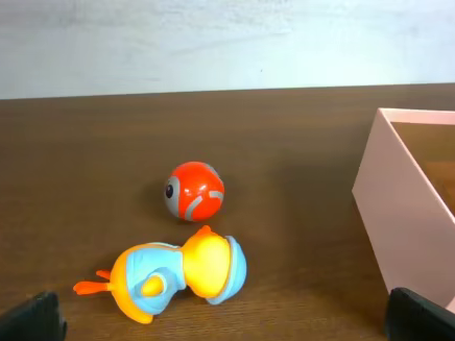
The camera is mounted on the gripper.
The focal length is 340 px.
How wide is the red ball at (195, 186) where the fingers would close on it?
5.5 cm
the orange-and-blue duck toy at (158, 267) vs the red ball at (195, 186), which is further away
the red ball
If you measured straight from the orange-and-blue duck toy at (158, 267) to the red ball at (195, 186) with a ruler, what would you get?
9.5 cm
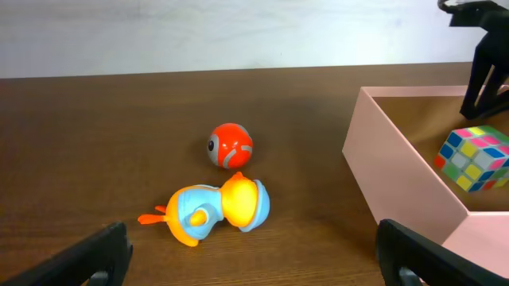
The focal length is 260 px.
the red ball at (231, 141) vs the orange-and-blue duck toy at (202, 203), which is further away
the red ball
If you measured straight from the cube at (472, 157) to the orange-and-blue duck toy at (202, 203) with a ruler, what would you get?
31.5 cm
